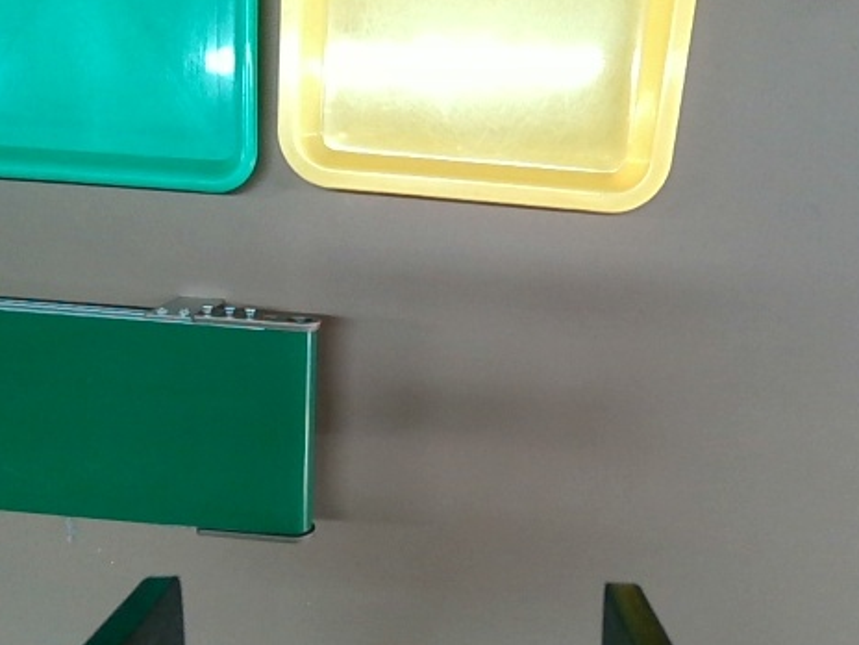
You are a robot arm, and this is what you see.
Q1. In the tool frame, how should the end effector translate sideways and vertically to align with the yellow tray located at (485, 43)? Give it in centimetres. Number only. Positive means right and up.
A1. 4.1, 22.2

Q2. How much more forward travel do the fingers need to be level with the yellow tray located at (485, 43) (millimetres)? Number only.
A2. 354

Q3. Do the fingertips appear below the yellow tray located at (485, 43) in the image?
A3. yes

